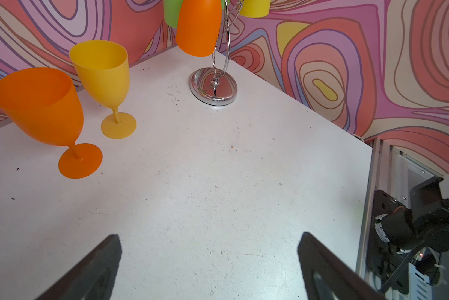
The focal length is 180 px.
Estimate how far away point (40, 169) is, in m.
0.344
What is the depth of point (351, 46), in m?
0.504
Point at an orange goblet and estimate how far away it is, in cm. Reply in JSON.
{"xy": [34, 94], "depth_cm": 26.5}
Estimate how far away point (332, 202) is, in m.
0.419
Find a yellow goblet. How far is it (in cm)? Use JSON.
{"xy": [100, 58], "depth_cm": 33.0}
